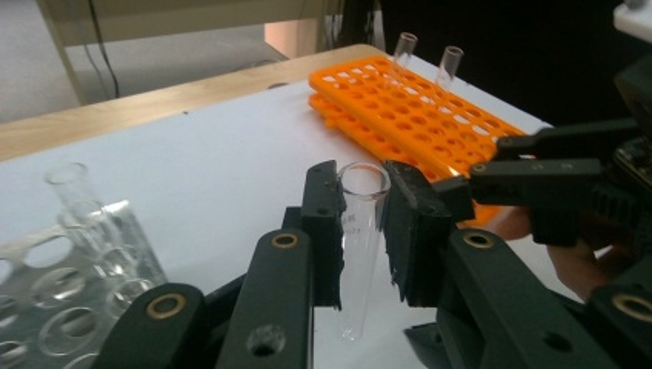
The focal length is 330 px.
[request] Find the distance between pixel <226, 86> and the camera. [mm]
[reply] 471 mm.
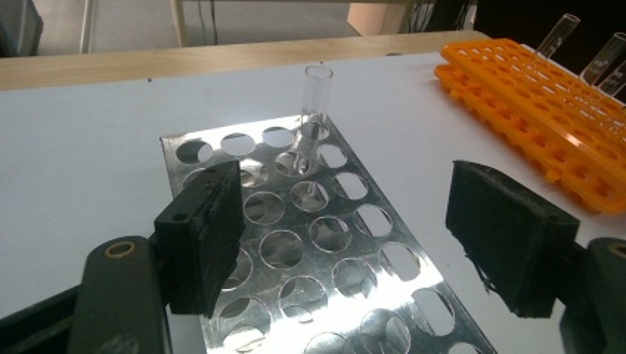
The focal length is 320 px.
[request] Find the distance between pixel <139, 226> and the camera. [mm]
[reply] 216 mm.
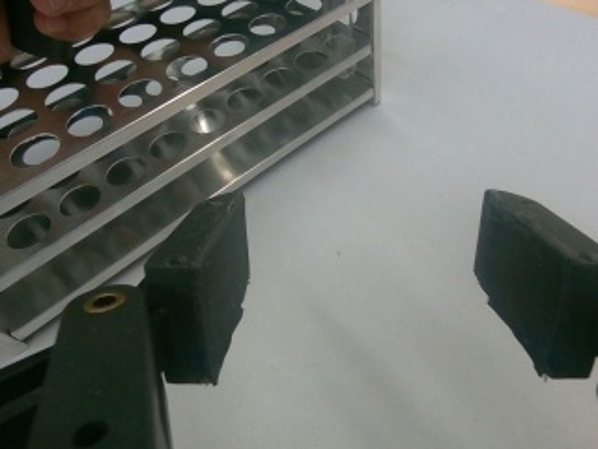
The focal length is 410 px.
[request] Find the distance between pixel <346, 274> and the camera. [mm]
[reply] 196 mm.
